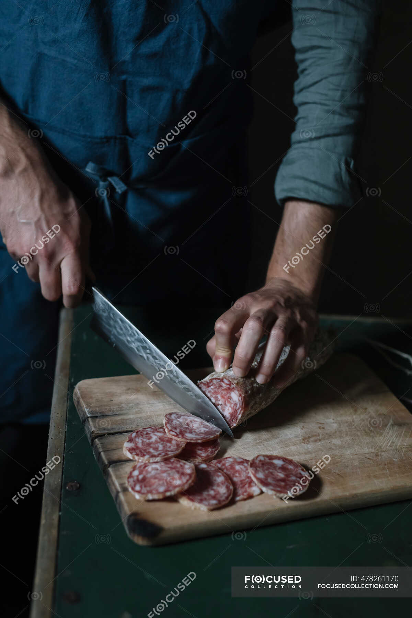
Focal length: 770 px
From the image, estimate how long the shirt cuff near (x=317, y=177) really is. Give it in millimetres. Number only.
97
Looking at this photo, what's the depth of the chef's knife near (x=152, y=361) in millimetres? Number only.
806
